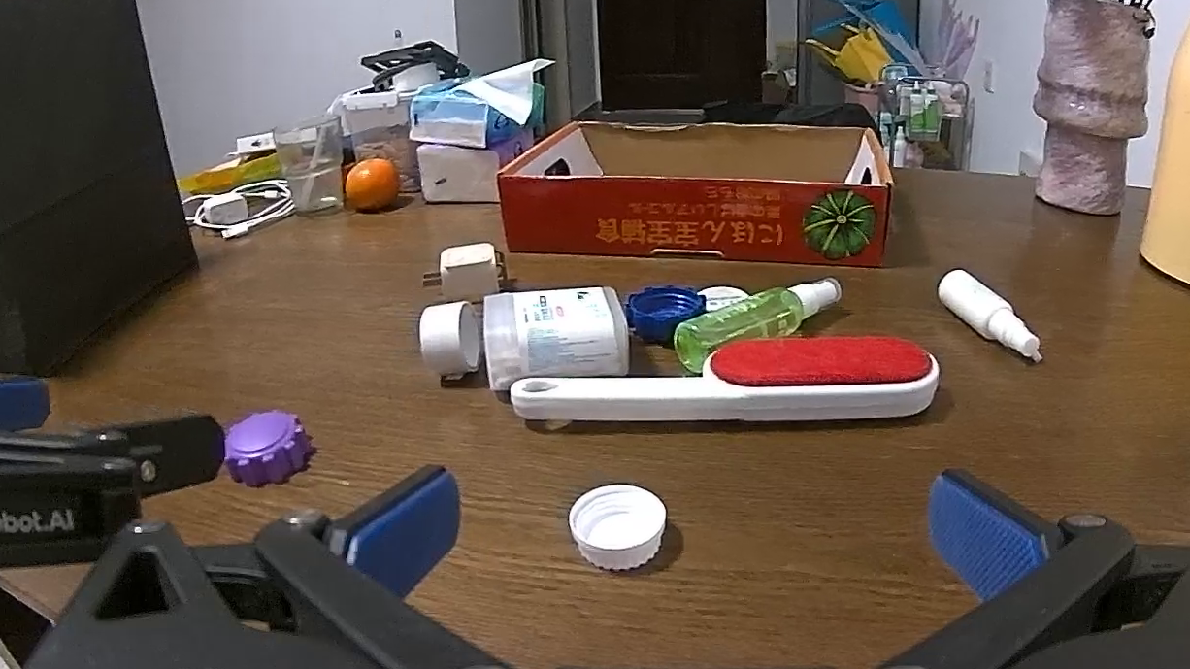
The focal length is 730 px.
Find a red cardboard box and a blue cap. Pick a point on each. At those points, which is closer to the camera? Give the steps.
Red cardboard box: at (741, 192), depth: about 56.8 cm
Blue cap: at (654, 310), depth: about 50.0 cm
Comparison: 50.0 < 56.8
Closer to the camera: blue cap
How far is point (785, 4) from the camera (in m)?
4.640
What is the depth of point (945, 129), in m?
2.178
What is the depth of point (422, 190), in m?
0.762
